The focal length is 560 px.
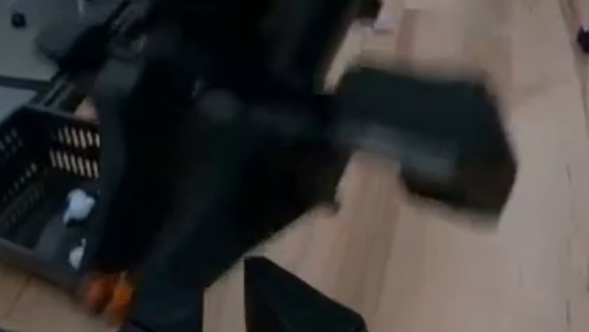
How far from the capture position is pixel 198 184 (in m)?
0.165

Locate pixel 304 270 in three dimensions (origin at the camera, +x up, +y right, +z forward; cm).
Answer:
(-6.2, 0.5, 33.1)

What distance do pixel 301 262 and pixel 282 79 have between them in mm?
193

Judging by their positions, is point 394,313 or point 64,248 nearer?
point 394,313

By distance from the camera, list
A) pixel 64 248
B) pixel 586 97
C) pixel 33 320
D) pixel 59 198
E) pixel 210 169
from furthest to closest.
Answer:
pixel 586 97, pixel 59 198, pixel 64 248, pixel 33 320, pixel 210 169

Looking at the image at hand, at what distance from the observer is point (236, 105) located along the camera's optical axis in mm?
153

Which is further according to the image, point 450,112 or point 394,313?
point 394,313

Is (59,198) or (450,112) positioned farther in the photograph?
(59,198)

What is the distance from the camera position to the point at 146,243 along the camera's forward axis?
0.606ft

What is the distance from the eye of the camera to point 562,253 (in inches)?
13.38

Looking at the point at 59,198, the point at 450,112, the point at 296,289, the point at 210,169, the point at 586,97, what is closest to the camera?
the point at 296,289

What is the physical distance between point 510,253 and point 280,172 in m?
0.220

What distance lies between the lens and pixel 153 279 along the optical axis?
6.59 inches

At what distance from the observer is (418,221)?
14.18 inches

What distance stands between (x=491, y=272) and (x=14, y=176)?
1.039 feet

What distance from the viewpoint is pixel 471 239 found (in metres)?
0.348

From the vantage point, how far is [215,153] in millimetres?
159

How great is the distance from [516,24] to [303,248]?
31.4cm

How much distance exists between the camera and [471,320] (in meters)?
0.307

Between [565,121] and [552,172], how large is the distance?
0.189 ft

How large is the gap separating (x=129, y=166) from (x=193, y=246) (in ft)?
0.125

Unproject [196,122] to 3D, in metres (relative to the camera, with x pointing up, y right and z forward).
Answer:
(0.012, -0.029, 0.160)

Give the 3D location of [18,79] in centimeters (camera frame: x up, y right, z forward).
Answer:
(34.0, -107.8, 204.2)
